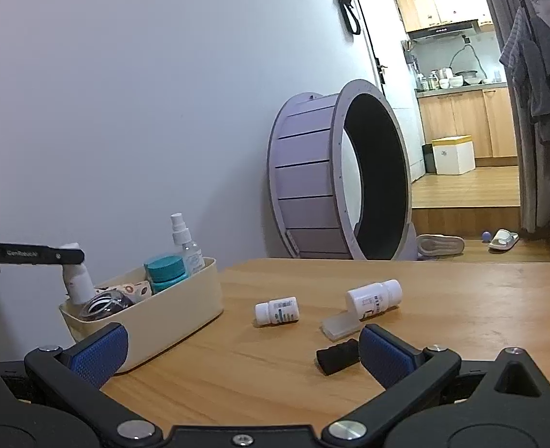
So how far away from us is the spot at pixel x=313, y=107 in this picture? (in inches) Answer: 51.2 inches.
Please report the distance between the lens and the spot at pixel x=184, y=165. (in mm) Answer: 1167 millimetres.
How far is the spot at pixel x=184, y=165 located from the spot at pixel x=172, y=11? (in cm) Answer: 58.3 centimetres.
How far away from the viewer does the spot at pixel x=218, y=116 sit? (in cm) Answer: 128.6 centimetres.
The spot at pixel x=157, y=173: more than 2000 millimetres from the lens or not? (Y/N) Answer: N.
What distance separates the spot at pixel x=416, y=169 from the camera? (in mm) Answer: 3009 millimetres.
